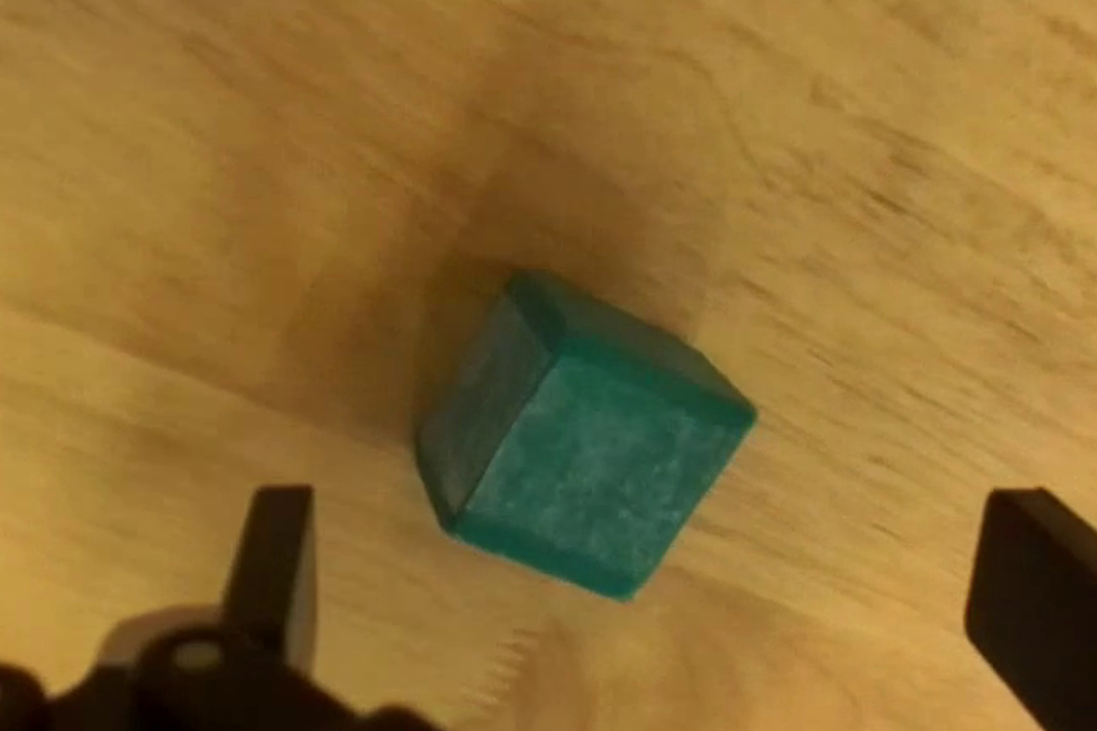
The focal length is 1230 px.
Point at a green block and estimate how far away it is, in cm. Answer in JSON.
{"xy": [584, 430], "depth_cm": 16.0}
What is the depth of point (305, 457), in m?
0.182
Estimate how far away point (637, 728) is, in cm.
22.1
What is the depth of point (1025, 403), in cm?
20.5
